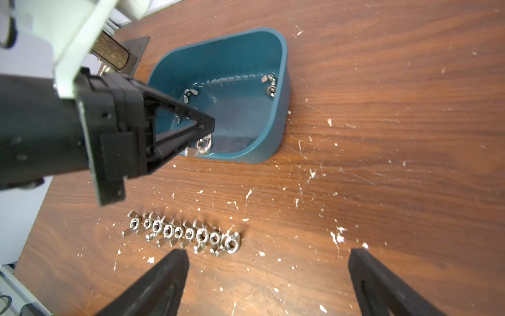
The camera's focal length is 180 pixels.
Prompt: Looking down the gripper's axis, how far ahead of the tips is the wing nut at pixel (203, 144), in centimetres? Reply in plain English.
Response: The forward offset of the wing nut at pixel (203, 144) from the gripper's fingertips along the gripper's pointing direction is 12.6 centimetres.

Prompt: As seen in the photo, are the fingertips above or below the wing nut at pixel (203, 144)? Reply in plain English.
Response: The fingertips appear below the wing nut at pixel (203, 144) in the photo.

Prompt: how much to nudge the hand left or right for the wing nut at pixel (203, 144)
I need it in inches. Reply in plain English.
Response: The lateral offset of the wing nut at pixel (203, 144) from the gripper fingertips is 2.6 inches to the left.

